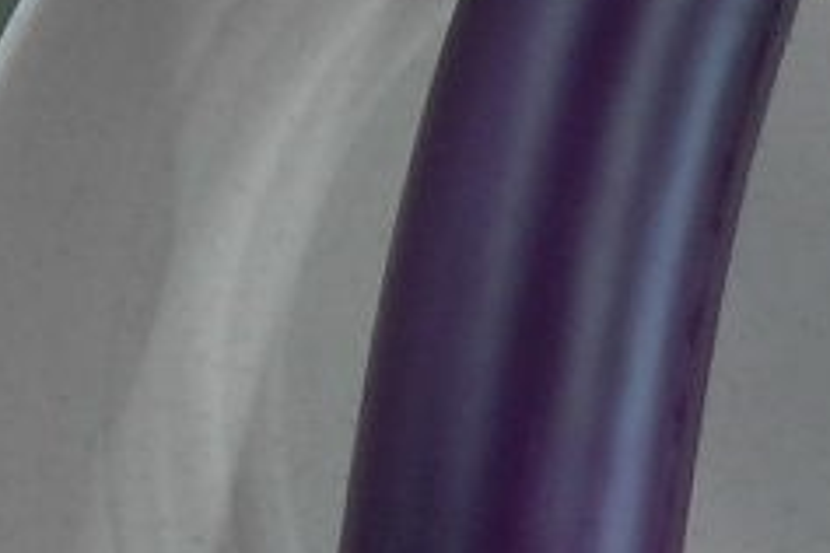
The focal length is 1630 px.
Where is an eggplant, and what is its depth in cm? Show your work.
Pixel: (593, 383)
Edges: (388, 272), (711, 333)
Size in the image = √((711 − 388)² + (333 − 272)²) = 329 px
Physical size ≈ 3.9 cm
Distance from the camera = focal length × physical size / size in the image = 1630 × 3.9 / 329 = 19.3 cm
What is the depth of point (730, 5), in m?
0.198
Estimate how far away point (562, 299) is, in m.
0.187
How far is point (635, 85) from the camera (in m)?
0.193
